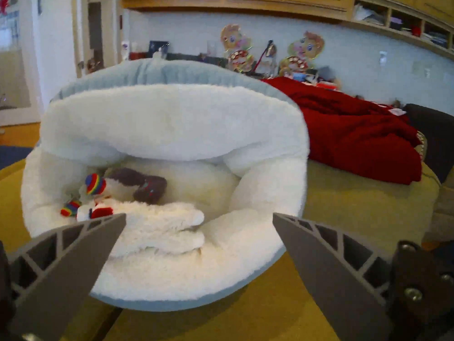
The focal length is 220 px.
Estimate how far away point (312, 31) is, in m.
1.58
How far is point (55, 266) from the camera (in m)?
0.06
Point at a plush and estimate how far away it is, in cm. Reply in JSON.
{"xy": [222, 136], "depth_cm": 35.5}
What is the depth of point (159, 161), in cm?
48.6
